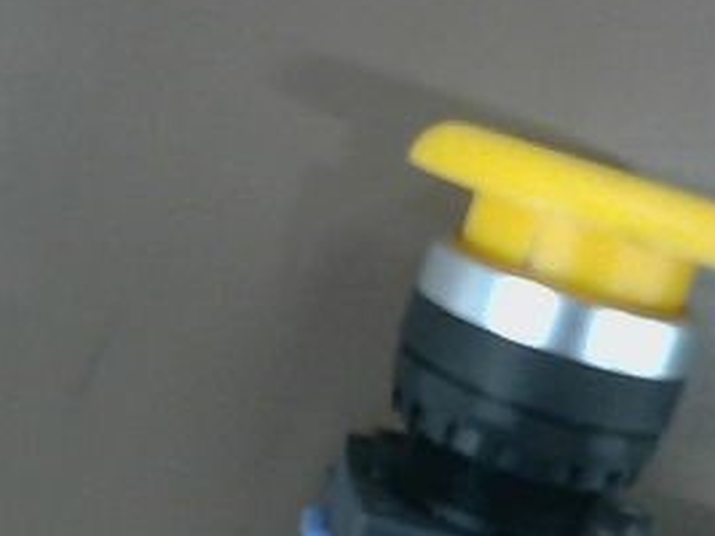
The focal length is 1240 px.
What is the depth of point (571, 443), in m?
0.118
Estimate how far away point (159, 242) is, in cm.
14.3
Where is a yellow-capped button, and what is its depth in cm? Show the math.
Position in the image: (614, 237)
Opposite edges: (571, 291), (612, 166)
Size in pixels = √((612 - 571)² + (291 - 166)²) = 132 px
True size ≈ 1.2 cm
Depth = focal length · true size / size in pixels = 1240 · 1.2 / 132 = 11.3 cm
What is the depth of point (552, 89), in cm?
14.4
